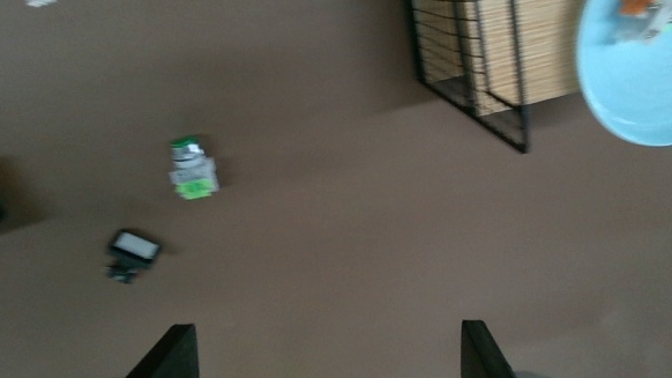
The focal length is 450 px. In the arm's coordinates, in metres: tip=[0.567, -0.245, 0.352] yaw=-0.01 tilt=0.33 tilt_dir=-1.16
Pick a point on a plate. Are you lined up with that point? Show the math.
Plate: at (658, 94)
Spot straight below the gripper: (304, 99)
Offset right in the image ≈ 0.292 m
Offset up in the image ≈ 0.027 m
Image right, in the arm's axes = (cos(yaw), sin(yaw)) = (cos(-0.01), sin(-0.01)) = (1.000, -0.010)
Image up, in the arm's axes = (-sin(yaw), cos(yaw)) = (0.010, 1.000)
Move = offset right × image right + offset up × image up = 0.292 × (1.000, -0.010) + 0.027 × (0.010, 1.000) = (0.292, 0.024) m
New position = tip + move = (0.567, -0.245) + (0.292, 0.024) = (0.859, -0.221) m
Length of the move = √(0.292² + 0.024²) = 0.293 m
Lined up (within 0.02 m)? 0.293 ≥ 0.02, so no
